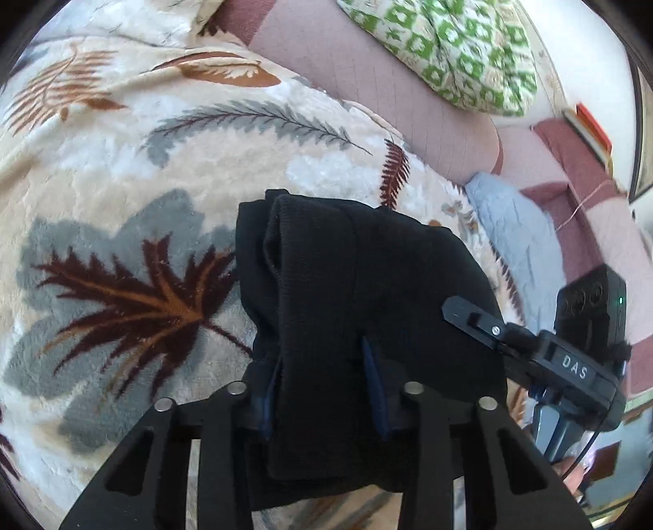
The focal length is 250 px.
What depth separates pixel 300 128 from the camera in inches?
8.84

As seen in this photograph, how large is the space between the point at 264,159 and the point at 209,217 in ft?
0.244

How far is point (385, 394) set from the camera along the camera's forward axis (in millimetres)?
76

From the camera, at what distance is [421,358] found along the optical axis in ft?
0.423

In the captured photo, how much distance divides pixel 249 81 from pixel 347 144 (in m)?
0.140

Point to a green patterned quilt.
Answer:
[457, 49]

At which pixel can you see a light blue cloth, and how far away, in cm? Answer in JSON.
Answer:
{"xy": [518, 232], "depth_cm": 41.2}

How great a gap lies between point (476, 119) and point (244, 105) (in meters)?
0.493

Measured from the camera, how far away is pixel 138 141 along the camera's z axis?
0.115m

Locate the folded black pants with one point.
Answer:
(367,261)

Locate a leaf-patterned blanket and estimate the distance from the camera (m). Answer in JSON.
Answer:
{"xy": [123, 163], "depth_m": 0.105}

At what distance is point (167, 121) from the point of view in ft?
0.439

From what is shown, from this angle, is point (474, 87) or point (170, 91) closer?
point (170, 91)

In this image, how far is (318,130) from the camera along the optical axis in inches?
9.60

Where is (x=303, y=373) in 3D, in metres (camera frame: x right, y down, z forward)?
(-0.009, 0.039, 0.094)

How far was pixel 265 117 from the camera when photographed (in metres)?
0.198

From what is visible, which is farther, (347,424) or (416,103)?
(416,103)

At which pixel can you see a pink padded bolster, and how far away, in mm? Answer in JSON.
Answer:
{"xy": [367, 69], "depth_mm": 306}

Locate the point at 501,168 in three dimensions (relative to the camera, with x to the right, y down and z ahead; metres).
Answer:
(0.515, -0.311, 0.553)

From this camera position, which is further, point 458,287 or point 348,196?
point 348,196

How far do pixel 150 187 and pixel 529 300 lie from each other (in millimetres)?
557

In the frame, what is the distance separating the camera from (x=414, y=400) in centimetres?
7.0
